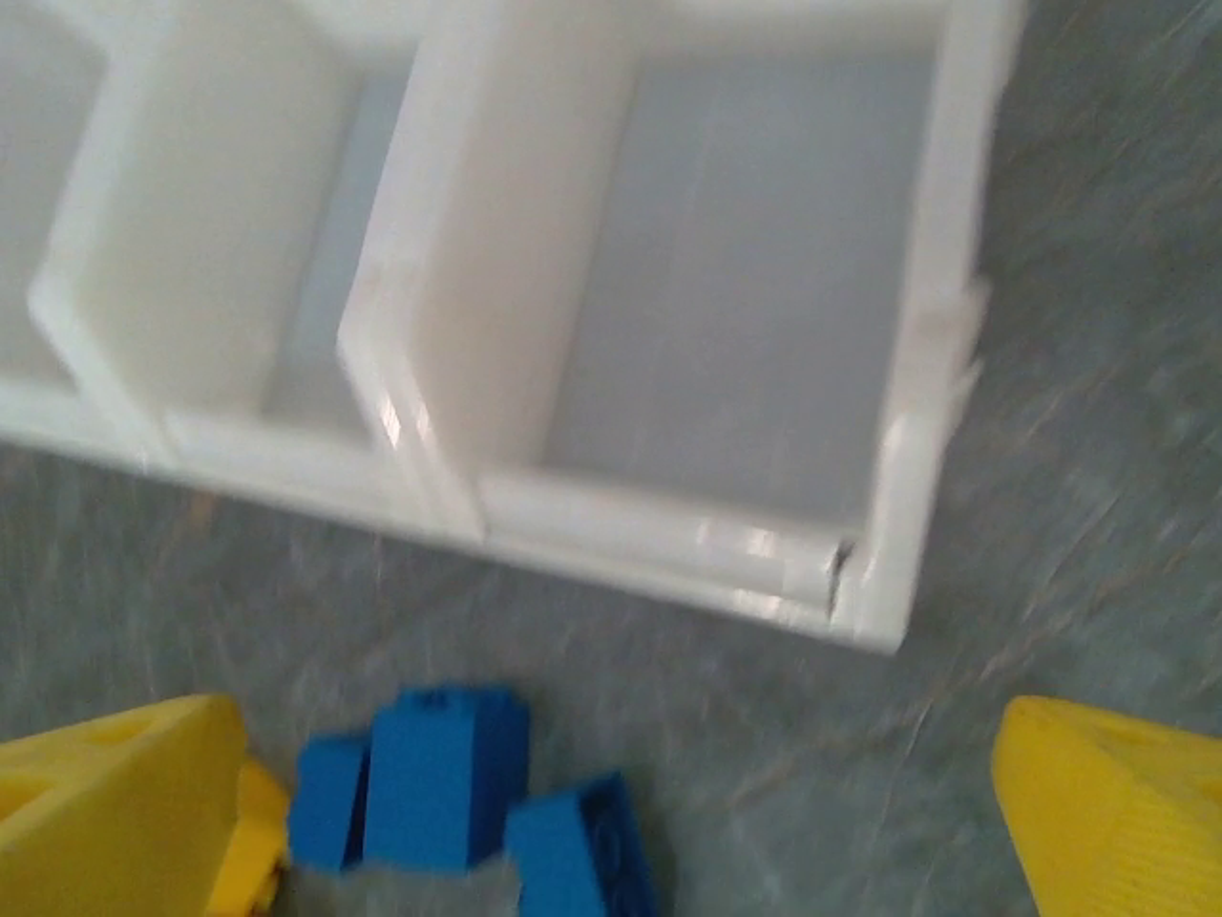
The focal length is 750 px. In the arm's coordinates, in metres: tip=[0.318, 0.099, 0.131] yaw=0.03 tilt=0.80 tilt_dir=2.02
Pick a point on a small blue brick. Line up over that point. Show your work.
Small blue brick: at (333, 765)
Going straight down, the gripper lands at: (790, 688)
Offset right in the picture ≈ -0.119 m
Offset up in the picture ≈ -0.021 m
Picture right, in the arm's axes = (cos(yaw), sin(yaw)) = (cos(0.03), sin(0.03)) = (1.000, 0.030)
Picture up, in the arm's axes = (-sin(yaw), cos(yaw)) = (-0.030, 1.000)
Move = offset right × picture right + offset up × picture up = -0.119 × (1.000, 0.030) + (-0.021) × (-0.030, 1.000) = (-0.118, -0.025) m
Goal = tip + move = (0.318, 0.099) + (-0.118, -0.025) = (0.200, 0.074) m
Length of the move = √((-0.118)² + (-0.025)²) = 0.121 m
Lined up before moving (within 0.02 m)? 0.121 ≥ 0.02, so no
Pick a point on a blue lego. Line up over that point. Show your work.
Blue lego: at (569, 841)
Going straight down, the gripper lands at: (790, 688)
Offset right in the picture ≈ -0.048 m
Offset up in the picture ≈ -0.035 m
Picture right, in the arm's axes = (cos(yaw), sin(yaw)) = (cos(0.03), sin(0.03)) = (1.000, 0.030)
Picture up, in the arm's axes = (-sin(yaw), cos(yaw)) = (-0.030, 1.000)
Move = offset right × picture right + offset up × picture up = -0.048 × (1.000, 0.030) + (-0.035) × (-0.030, 1.000) = (-0.047, -0.036) m
Goal = tip + move = (0.318, 0.099) + (-0.047, -0.036) = (0.271, 0.063) m
Length of the move = √((-0.047)² + (-0.036)²) = 0.059 m
Lined up before moving (within 0.02 m)? 0.059 ≥ 0.02, so no
